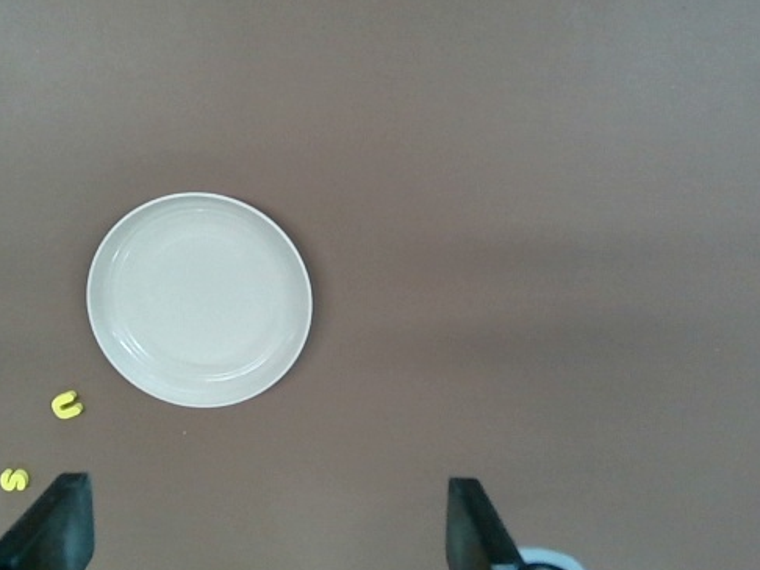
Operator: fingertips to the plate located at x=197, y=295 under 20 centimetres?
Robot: no
